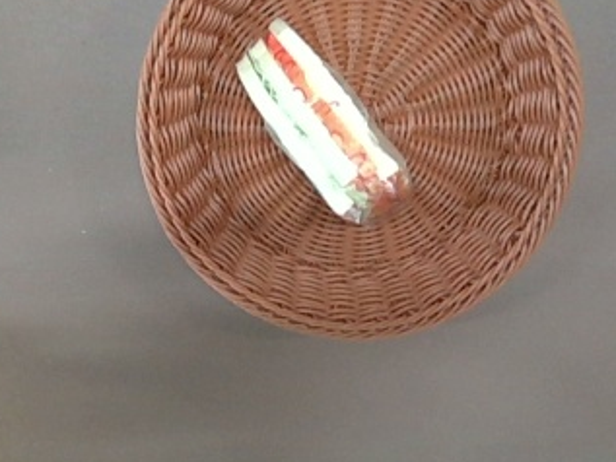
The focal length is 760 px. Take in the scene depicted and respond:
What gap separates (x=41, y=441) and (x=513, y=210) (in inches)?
16.69

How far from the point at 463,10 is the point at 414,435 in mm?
332

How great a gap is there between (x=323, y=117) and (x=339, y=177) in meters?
0.05

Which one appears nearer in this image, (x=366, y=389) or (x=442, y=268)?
(x=442, y=268)

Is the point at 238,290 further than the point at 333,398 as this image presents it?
No

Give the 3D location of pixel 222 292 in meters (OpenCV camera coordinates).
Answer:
(-0.061, 0.044, 0.532)

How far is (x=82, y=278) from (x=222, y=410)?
0.510 ft

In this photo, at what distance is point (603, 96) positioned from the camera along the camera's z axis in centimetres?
55.2

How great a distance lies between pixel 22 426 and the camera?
61.7cm

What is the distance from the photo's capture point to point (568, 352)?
597 mm

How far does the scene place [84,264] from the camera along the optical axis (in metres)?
0.58

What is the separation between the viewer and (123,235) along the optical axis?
0.58 metres

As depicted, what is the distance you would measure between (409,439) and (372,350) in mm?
85

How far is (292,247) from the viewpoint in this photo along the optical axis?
22.28 inches

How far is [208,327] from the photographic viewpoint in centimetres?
59.5

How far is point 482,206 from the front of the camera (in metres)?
0.55

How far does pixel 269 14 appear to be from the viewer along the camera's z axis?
0.53 m

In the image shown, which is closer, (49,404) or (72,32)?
(72,32)

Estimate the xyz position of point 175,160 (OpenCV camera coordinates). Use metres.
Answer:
(-0.092, -0.049, 0.525)

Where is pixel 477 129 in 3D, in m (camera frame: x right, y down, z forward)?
(0.121, -0.072, 0.547)

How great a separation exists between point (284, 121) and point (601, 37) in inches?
9.43
